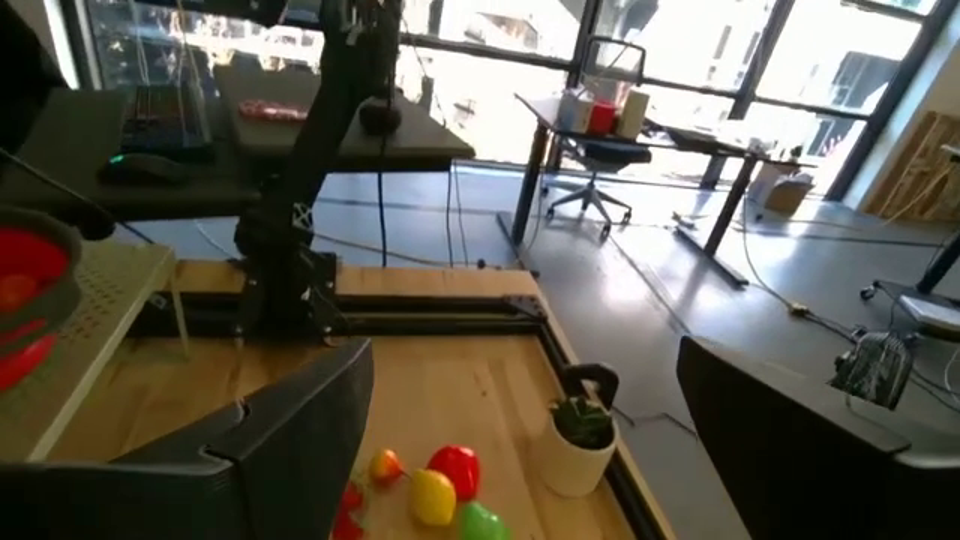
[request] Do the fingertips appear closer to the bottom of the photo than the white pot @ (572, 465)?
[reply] no
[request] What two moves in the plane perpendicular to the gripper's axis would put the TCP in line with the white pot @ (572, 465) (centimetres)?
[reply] 7.4 cm right; 30.6 cm down
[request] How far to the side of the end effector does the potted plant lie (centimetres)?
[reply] 8.1 cm right
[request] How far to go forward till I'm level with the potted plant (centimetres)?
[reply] 31.4 cm
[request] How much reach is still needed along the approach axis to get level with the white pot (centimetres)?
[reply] 29.9 cm
